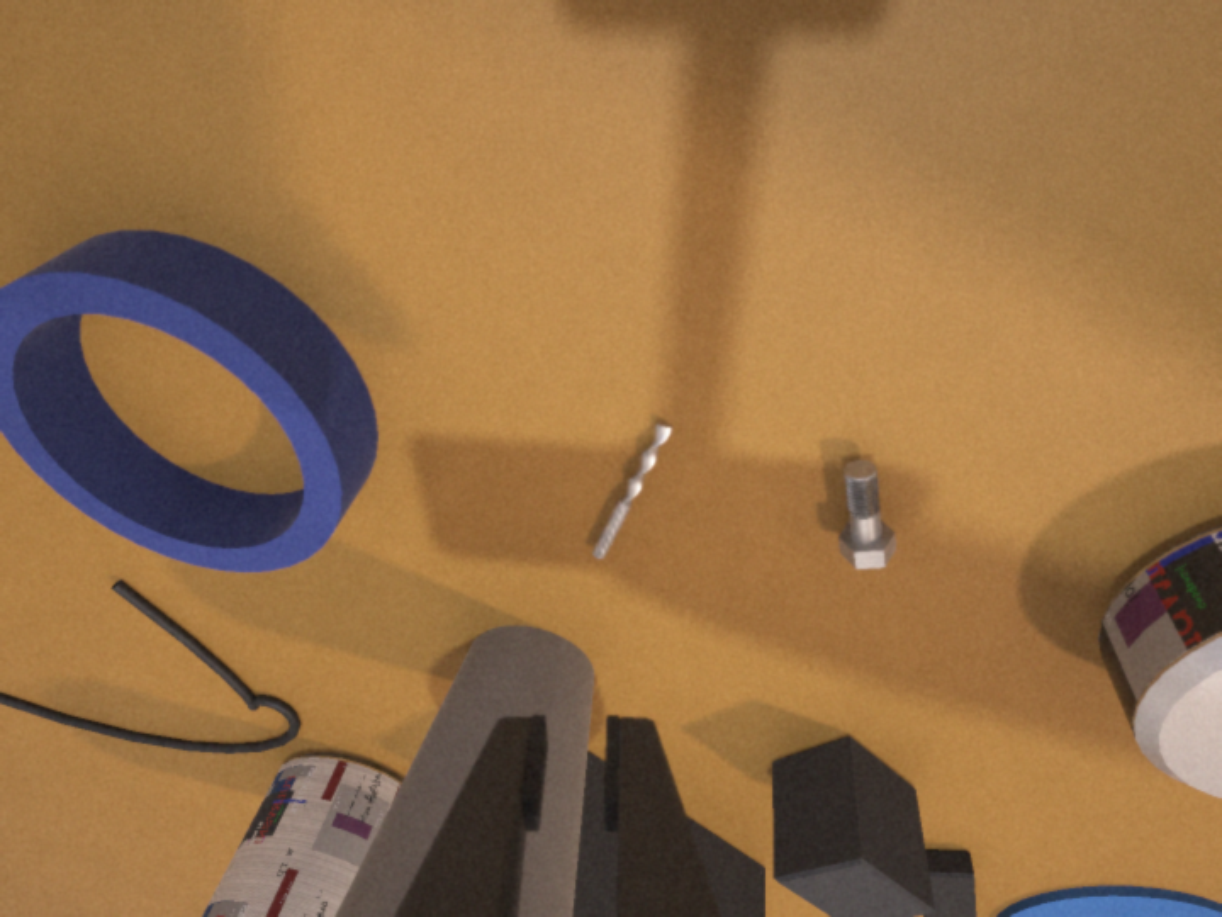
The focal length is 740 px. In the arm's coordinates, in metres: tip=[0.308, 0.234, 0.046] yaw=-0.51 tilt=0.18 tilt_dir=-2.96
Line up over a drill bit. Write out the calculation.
Drill bit: at (632, 491)
Going straight down, the gripper lands at: (635, 458)
Gap right in the image ≈ -0.001 m
Gap up in the image ≈ -0.009 m
Image right, in the arm's axes = (cos(yaw), sin(yaw)) = (cos(-0.51), sin(-0.51)) = (0.873, -0.488)
Image up, in the arm's axes = (-sin(yaw), cos(yaw)) = (0.488, 0.873)
Move = gap right × image right + gap up × image up = -0.001 × (0.873, -0.488) + (-0.009) × (0.488, 0.873) = (-0.005, -0.007) m
Target = tip + move = (0.308, 0.234) + (-0.005, -0.007) = (0.303, 0.227) m
Length of the move = √((-0.005)² + (-0.007)²) = 0.009 m
Lined up before the move (within 0.02 m)? 0.009 < 0.02, so yes
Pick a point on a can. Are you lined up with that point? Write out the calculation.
Can: at (306, 838)
Going straight down, the gripper lands at: (635, 458)
Gap right in the image ≈ -0.133 m
Gap up in the image ≈ -0.184 m
Image right, in the arm's axes = (cos(yaw), sin(yaw)) = (cos(-0.51), sin(-0.51)) = (0.873, -0.488)
Image up, in the arm's axes = (-sin(yaw), cos(yaw)) = (0.488, 0.873)
Move = gap right × image right + gap up × image up = -0.133 × (0.873, -0.488) + (-0.184) × (0.488, 0.873) = (-0.206, -0.096) m
Target = tip + move = (0.308, 0.234) + (-0.206, -0.096) = (0.102, 0.138) m
Length of the move = √((-0.206)² + (-0.096)²) = 0.227 m
Lined up (within 0.02 m)? 0.227 ≥ 0.02, so no
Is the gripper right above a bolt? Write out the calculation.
Bolt: at (866, 525)
Going straight down, the gripper lands at: (635, 458)
Gap right in the image ≈ 0.060 m
Gap up in the image ≈ -0.007 m
Image right, in the arm's axes = (cos(yaw), sin(yaw)) = (cos(-0.51), sin(-0.51)) = (0.873, -0.488)
Image up, in the arm's axes = (-sin(yaw), cos(yaw)) = (0.488, 0.873)
Move = gap right × image right + gap up × image up = 0.060 × (0.873, -0.488) + (-0.007) × (0.488, 0.873) = (0.049, -0.035) m
Target = tip + move = (0.308, 0.234) + (0.049, -0.035) = (0.357, 0.199) m
Length of the move = √(0.049² + (-0.035)²) = 0.060 m
Lined up (within 0.02 m)? 0.060 ≥ 0.02, so no
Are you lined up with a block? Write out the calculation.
Block: at (849, 834)
Going straight down, the gripper lands at: (635, 458)
Gap right in the image ≈ 0.074 m
Gap up in the image ≈ -0.120 m
Image right, in the arm's axes = (cos(yaw), sin(yaw)) = (cos(-0.51), sin(-0.51)) = (0.873, -0.488)
Image up, in the arm's axes = (-sin(yaw), cos(yaw)) = (0.488, 0.873)
Move = gap right × image right + gap up × image up = 0.074 × (0.873, -0.488) + (-0.120) × (0.488, 0.873) = (0.006, -0.141) m
Target = tip + move = (0.308, 0.234) + (0.006, -0.141) = (0.314, 0.093) m
Length of the move = √(0.006² + (-0.141)²) = 0.141 m
Lined up (within 0.02 m)? 0.141 ≥ 0.02, so no
